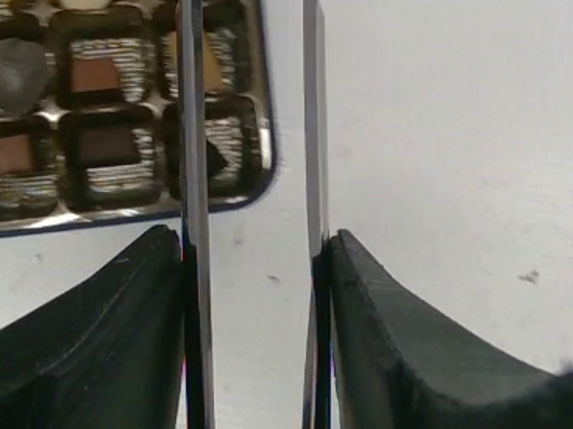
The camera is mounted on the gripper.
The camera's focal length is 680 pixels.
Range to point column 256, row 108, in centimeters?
~28.4 centimeters
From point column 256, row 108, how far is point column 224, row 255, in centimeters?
~8.9 centimeters
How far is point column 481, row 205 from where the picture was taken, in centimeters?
~36.4 centimeters
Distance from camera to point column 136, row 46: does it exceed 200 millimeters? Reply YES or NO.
YES
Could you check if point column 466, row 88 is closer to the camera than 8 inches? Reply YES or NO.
NO
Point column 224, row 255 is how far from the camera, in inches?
~13.4 inches
